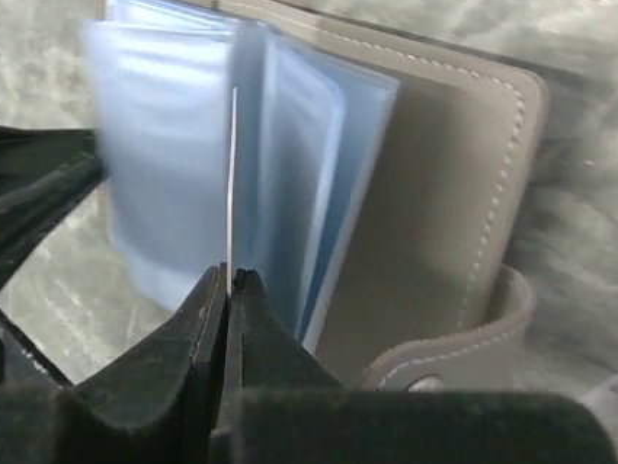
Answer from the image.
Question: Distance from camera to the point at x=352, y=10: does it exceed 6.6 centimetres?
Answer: Yes

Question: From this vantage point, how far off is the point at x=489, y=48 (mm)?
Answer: Looks like 137 millimetres.

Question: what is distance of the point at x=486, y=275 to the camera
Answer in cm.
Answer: Somewhere near 14.7 centimetres.

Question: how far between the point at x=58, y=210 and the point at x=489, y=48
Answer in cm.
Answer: I'd say 13.1 centimetres.

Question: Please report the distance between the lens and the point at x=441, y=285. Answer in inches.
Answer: About 6.1 inches.

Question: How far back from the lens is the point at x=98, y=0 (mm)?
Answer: About 215 millimetres from the camera.

